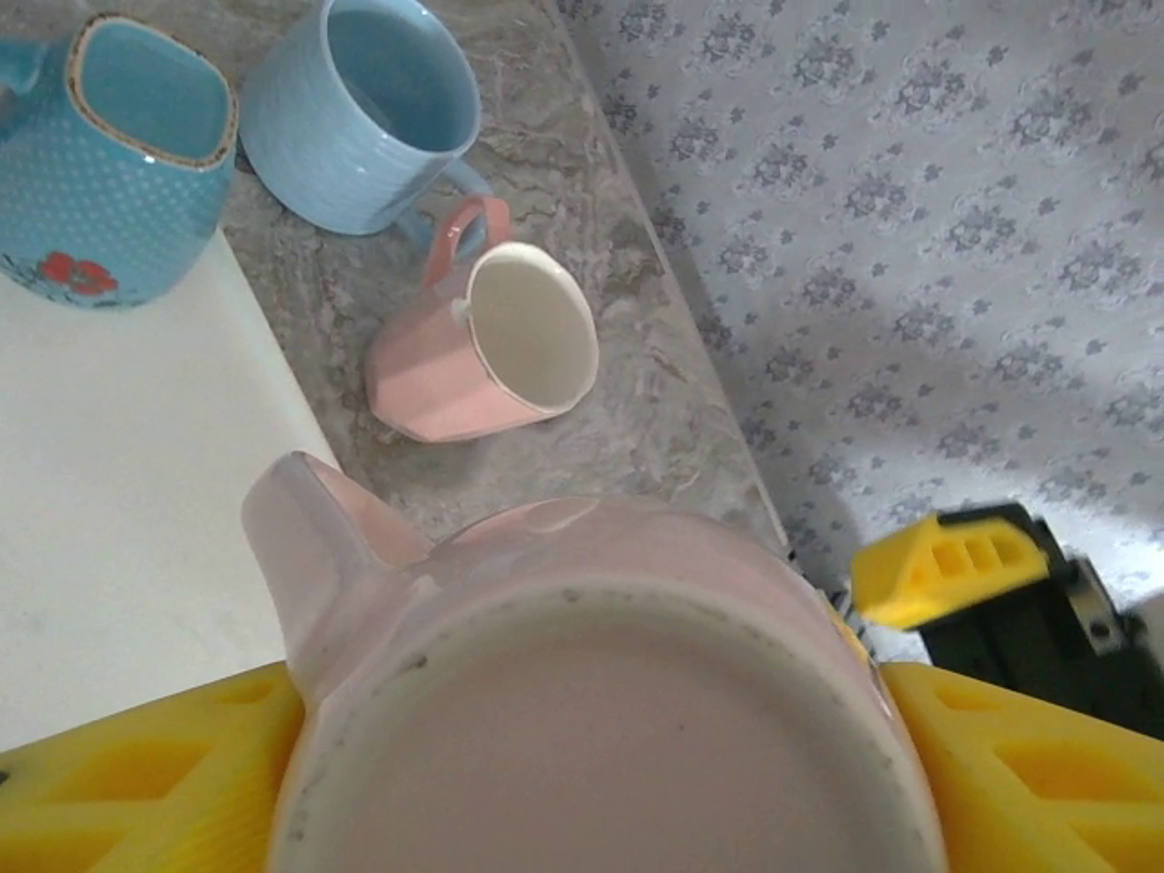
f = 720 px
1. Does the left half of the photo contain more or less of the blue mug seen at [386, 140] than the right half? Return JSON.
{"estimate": "more"}
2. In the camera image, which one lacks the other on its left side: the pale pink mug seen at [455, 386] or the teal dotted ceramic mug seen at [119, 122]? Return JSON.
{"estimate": "the teal dotted ceramic mug"}
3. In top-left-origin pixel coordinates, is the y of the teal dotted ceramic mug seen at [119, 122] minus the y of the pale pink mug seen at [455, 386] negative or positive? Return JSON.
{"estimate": "negative"}
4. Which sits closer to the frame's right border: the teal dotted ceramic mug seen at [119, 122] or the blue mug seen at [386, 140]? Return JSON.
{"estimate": "the blue mug"}
